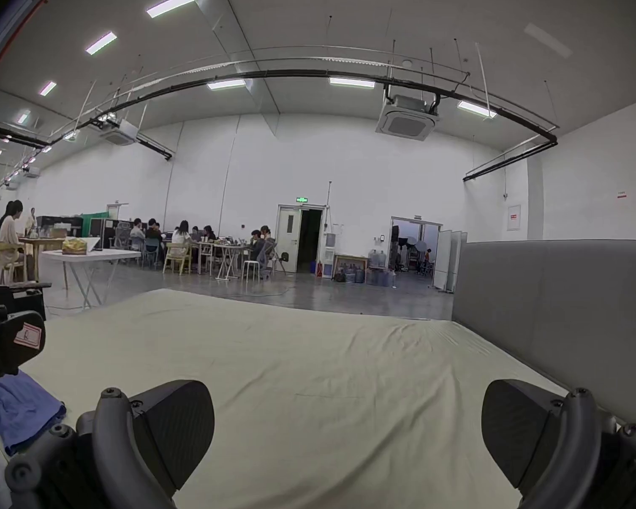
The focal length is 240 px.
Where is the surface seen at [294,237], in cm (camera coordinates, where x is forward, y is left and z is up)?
(753.2, 74.0, 53.2)

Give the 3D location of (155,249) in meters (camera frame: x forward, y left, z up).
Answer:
(5.122, 4.021, 0.185)

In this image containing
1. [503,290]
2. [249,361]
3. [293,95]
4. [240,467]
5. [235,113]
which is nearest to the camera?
[240,467]

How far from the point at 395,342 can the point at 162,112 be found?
10.024 metres

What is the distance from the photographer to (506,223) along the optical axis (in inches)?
259.27

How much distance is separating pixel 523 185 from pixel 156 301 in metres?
9.188

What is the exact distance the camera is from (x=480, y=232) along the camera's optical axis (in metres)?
6.951

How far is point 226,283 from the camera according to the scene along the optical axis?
4.742 metres

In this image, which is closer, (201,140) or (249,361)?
(249,361)

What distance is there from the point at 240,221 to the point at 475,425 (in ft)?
26.091

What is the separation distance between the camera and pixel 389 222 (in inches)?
286.11

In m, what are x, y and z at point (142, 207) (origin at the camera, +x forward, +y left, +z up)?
(7.807, 6.921, 1.916)

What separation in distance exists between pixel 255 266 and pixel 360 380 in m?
5.115

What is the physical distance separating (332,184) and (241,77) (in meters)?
4.507

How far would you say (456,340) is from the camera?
3.103ft

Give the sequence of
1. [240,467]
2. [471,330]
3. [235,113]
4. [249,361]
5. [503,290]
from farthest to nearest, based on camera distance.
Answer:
[235,113], [471,330], [503,290], [249,361], [240,467]

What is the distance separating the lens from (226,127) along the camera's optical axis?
7.529 meters

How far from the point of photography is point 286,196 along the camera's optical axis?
749.1 cm

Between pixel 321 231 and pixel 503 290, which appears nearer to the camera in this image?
pixel 503 290

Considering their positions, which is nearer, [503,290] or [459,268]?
[503,290]

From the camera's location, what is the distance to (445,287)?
6.195 metres

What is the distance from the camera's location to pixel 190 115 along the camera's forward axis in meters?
7.227

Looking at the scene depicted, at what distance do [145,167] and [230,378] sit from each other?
1062.4 cm
